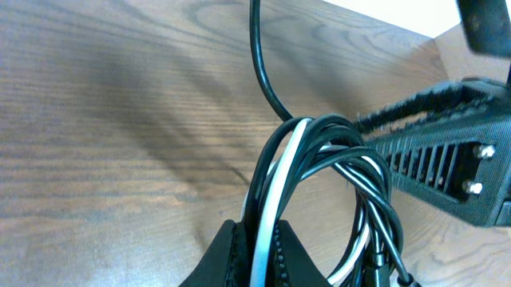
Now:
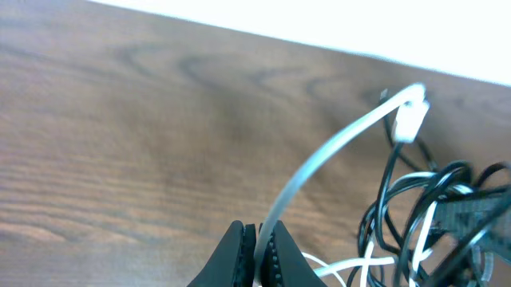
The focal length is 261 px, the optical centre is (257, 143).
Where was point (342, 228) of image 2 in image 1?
[247, 173]
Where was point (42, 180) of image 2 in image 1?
out of view
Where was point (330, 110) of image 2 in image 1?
[222, 42]
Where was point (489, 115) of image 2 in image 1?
[369, 47]
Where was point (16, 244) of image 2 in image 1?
out of view
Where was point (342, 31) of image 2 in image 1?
out of view
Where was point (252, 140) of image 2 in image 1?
[123, 83]
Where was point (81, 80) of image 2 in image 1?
out of view
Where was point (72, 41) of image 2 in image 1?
out of view
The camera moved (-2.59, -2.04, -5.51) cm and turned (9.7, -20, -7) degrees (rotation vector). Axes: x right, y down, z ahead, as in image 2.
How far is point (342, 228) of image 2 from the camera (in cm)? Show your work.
Same point in image 1: (247, 173)
Lens distortion: small
With the camera's turn undone = (247, 173) rotated by (-9.7, 20, 7) degrees = (335, 226)
Parallax in x = 335 - 342 = -7 px, too small to triangulate
Estimated depth ≈ 35.5 cm
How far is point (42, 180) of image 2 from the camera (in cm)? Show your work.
Same point in image 1: out of view, so can't triangulate
Estimated depth ≈ 28.7 cm
